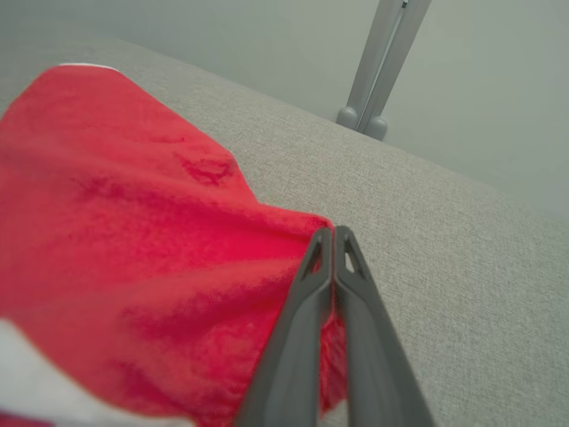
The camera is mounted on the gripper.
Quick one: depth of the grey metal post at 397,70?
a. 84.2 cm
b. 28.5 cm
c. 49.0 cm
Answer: c
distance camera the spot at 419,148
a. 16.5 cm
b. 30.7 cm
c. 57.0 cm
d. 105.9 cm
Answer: c
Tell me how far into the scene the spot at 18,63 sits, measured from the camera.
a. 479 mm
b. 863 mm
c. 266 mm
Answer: c
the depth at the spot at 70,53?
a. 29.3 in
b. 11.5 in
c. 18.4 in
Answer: b
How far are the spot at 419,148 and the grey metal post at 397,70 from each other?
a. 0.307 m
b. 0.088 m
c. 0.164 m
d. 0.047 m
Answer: c
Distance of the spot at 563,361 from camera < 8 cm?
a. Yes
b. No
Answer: b
